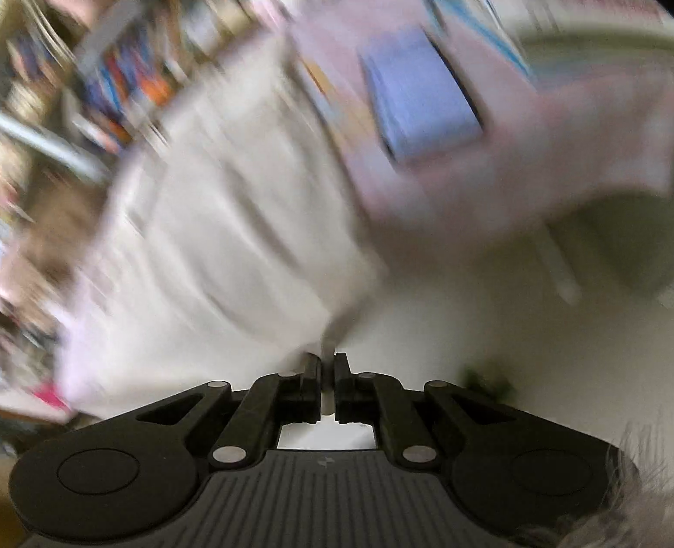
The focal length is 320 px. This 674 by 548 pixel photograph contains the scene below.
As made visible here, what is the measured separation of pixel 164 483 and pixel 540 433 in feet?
0.25

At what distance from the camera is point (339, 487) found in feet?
0.15

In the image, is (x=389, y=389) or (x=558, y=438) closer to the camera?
(x=558, y=438)

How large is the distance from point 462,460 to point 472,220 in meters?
0.18

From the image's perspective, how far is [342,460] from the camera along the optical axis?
5.4 cm

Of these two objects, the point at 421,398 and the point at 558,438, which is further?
the point at 421,398

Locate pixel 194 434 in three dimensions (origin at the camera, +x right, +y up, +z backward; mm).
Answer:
(-31, -35, -60)

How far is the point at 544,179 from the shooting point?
17.9cm

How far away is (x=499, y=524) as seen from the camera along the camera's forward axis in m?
0.03

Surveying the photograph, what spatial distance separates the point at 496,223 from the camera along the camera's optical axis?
0.20 metres

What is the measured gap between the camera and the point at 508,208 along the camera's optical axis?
0.629ft

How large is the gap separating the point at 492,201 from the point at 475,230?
0.94 inches

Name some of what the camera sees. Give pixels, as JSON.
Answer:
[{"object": "blurred bookshelf", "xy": [118, 90]}]

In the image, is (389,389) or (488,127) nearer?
(389,389)

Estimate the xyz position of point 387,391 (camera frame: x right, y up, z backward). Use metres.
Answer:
(0.014, -0.032, -0.084)

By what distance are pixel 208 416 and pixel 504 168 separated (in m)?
0.22

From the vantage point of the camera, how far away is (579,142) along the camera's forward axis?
16.7 cm

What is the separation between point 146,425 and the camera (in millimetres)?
58
